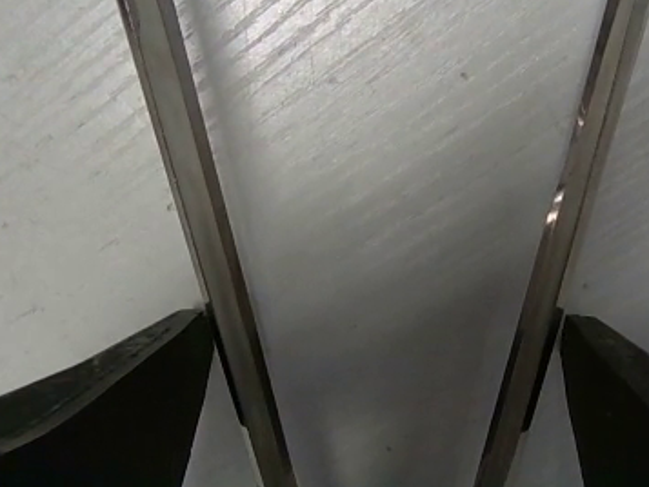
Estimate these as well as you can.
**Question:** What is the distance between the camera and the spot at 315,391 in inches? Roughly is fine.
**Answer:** 6 inches

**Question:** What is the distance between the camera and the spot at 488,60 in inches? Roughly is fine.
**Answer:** 5 inches

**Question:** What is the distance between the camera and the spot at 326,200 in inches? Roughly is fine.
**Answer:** 6 inches

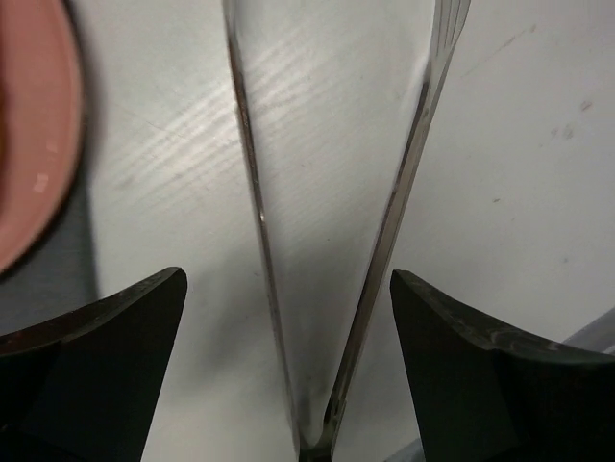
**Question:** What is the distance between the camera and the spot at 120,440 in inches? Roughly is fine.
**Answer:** 4 inches

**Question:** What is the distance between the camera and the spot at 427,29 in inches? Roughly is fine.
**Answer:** 7 inches

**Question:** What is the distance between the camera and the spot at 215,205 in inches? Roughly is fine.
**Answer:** 7 inches

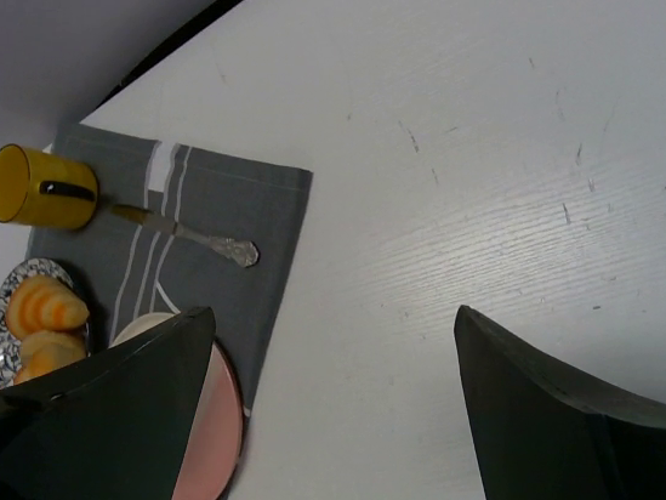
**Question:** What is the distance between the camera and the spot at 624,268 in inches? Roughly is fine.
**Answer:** 12 inches

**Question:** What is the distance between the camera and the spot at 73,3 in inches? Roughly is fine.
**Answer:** 20 inches

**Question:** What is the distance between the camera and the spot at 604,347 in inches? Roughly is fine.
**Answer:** 12 inches

